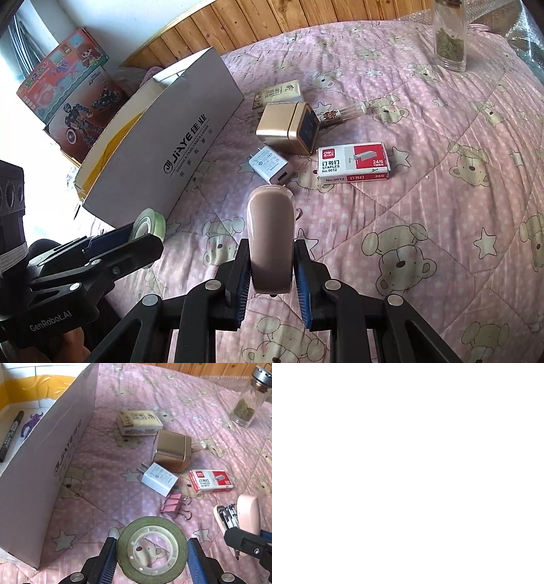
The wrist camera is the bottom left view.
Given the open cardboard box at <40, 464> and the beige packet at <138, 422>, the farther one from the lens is the beige packet.
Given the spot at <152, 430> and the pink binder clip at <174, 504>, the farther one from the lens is the spot at <152, 430>.
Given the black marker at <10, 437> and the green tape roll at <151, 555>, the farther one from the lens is the black marker.
